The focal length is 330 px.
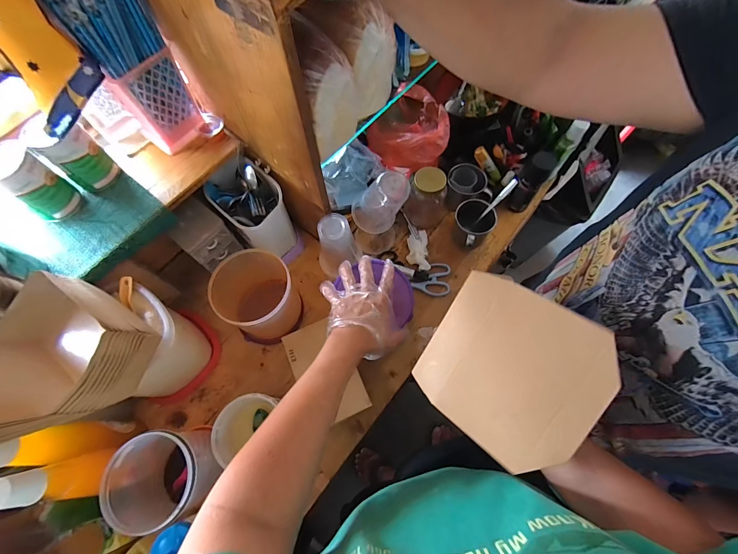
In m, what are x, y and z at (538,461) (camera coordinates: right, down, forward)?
(0.182, 0.199, 0.359)

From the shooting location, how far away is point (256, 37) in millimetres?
361

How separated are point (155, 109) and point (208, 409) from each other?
54.4 centimetres

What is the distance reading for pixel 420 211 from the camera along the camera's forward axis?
2.502ft

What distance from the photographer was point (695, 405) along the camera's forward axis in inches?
14.04

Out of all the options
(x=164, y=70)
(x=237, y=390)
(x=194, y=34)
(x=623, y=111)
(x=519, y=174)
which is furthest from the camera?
(x=519, y=174)

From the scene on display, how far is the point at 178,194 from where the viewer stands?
1.896ft

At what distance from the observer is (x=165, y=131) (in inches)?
22.86

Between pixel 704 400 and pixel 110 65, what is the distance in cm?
82.8

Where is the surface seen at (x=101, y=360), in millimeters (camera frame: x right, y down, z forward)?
(-316, 98, 388)

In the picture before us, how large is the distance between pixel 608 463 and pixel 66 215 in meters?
0.861

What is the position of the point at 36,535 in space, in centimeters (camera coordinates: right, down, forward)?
(-45.9, 35.7, 44.9)

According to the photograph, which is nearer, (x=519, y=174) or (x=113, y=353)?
(x=113, y=353)

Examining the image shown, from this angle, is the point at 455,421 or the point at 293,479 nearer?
the point at 293,479

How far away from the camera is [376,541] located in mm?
308

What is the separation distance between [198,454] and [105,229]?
391mm

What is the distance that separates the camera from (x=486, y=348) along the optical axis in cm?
41.2

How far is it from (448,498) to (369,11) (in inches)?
23.71

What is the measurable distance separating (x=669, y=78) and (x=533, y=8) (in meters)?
0.149

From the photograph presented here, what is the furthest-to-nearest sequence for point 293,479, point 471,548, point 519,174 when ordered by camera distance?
point 519,174 > point 293,479 > point 471,548

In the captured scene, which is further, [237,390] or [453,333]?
[237,390]

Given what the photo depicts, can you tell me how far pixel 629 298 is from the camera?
392 millimetres

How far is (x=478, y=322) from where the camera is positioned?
419 millimetres
